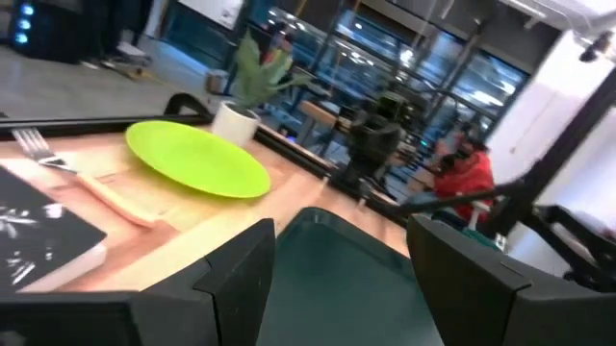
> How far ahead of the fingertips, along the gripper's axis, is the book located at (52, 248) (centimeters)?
11.7 cm
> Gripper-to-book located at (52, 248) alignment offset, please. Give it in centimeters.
22.0 cm left, then 8.5 cm down
